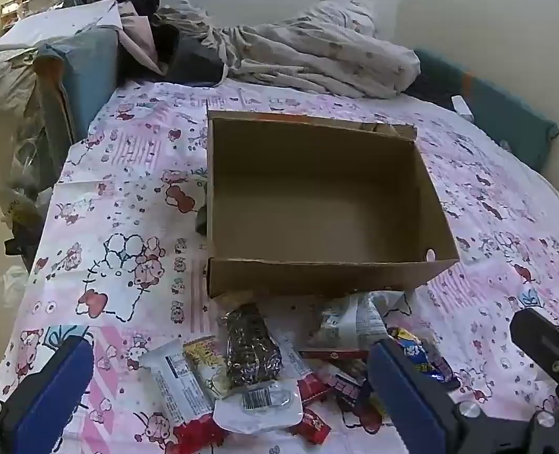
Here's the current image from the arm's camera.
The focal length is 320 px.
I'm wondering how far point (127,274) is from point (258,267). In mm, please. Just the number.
165
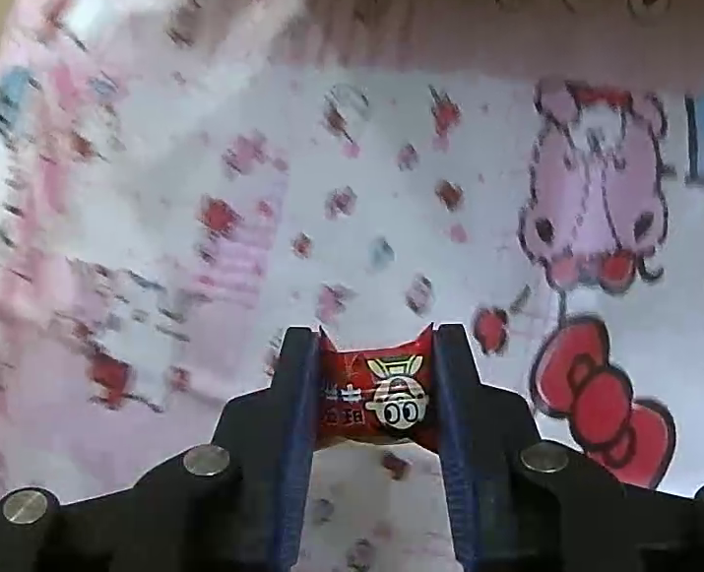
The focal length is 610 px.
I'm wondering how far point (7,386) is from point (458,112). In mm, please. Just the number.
231
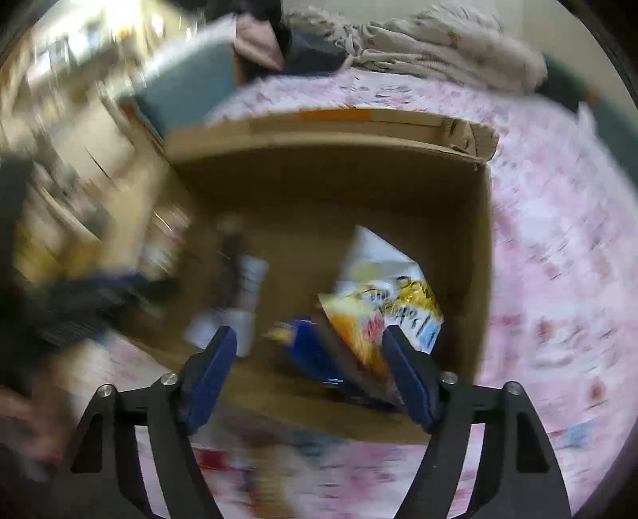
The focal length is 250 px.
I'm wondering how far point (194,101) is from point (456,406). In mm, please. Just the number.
711
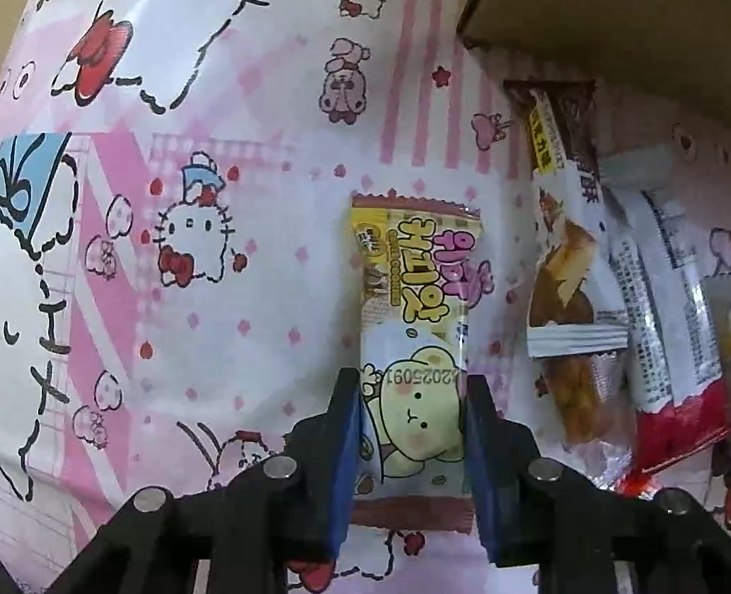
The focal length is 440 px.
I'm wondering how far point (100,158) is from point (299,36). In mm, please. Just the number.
75
